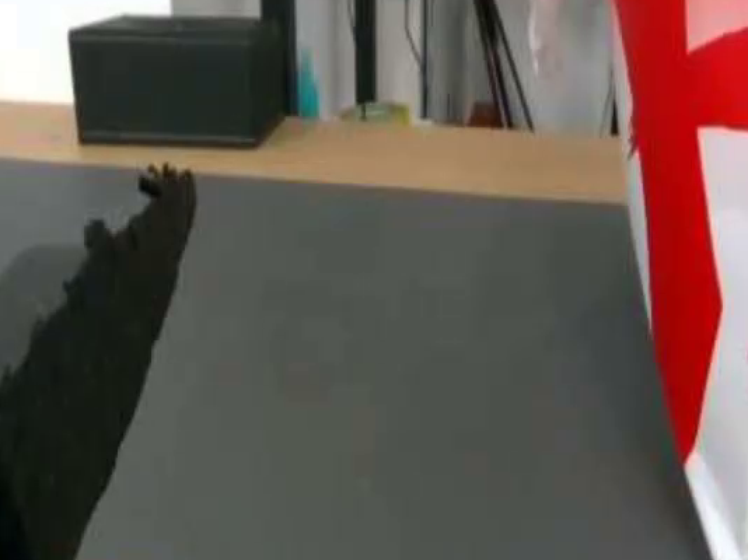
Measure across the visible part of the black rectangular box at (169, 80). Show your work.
Real size ≈ 22.8 cm
Opposite edges: (74, 79), (284, 83)
Apparent size = √((284 − 74)² + (83 − 79)²) = 210 px
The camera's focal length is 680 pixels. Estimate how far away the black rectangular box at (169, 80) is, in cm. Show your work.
Depth = focal length × real size / apparent size = 680 × 22.8 / 210 = 73.8 cm
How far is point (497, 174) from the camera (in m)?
0.694
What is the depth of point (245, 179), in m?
0.659
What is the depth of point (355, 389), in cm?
38.5
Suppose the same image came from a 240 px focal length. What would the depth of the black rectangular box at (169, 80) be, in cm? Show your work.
Depth = focal length × real size / apparent size = 240 × 22.8 / 210 = 26.1 cm
